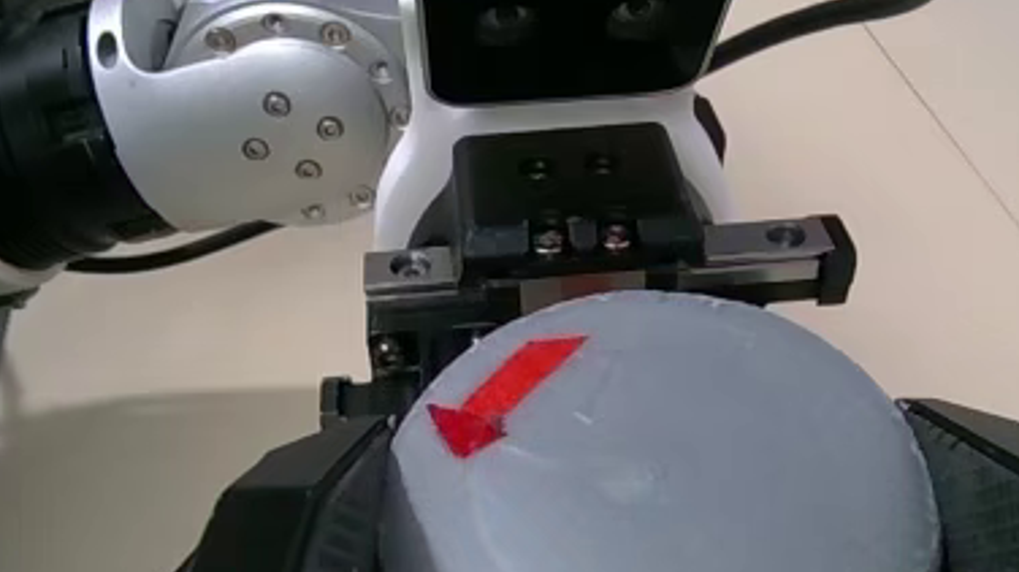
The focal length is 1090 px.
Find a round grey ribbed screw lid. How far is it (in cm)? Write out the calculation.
Position in the image: (651, 511)
Edge pixels: (383, 550), (936, 550)
Apparent size = 936 - 383 = 553 px
Actual size ≈ 4.5 cm
Distance = focal length · actual size / apparent size = 1090 · 4.5 / 553 = 8.9 cm
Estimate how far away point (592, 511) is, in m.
0.088
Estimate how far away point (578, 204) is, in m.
0.162
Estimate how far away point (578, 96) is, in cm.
16.9
